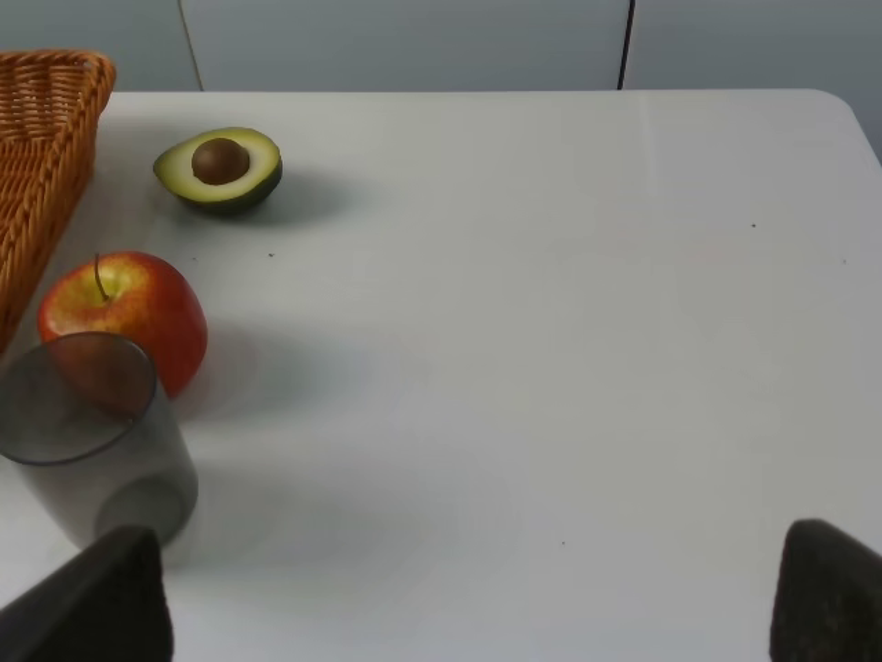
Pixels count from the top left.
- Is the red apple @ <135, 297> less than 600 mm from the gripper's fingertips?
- yes
